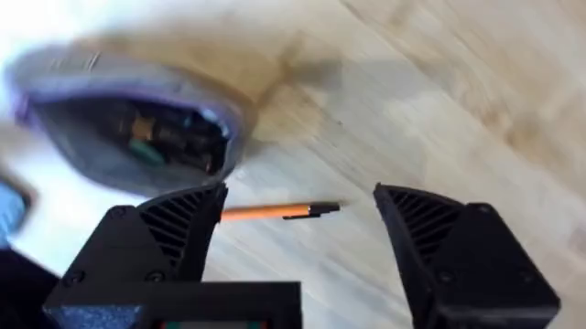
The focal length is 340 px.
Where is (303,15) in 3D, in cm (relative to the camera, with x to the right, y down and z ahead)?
(0.6, -14.2, 32.8)

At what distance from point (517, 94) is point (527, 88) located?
1.1 centimetres

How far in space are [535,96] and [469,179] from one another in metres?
0.110

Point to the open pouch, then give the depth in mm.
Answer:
(128, 132), 329 mm

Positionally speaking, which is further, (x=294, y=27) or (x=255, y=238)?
(x=255, y=238)

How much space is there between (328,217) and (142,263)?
11.61 inches

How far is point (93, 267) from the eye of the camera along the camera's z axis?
0.112 meters

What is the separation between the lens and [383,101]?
0.353 meters

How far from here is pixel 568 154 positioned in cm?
37.5

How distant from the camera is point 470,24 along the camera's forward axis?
33.1 cm

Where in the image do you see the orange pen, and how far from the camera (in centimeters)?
[278,212], 38.1 centimeters

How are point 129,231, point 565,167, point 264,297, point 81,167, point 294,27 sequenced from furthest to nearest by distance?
1. point 565,167
2. point 294,27
3. point 81,167
4. point 129,231
5. point 264,297

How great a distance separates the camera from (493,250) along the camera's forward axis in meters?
0.116

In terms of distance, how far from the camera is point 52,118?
277 millimetres

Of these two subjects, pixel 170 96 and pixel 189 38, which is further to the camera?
pixel 189 38

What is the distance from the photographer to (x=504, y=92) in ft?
1.168

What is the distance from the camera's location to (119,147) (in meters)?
0.318

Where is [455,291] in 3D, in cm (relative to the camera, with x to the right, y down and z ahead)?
(4.8, 4.0, 10.2)

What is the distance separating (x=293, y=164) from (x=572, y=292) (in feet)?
1.294
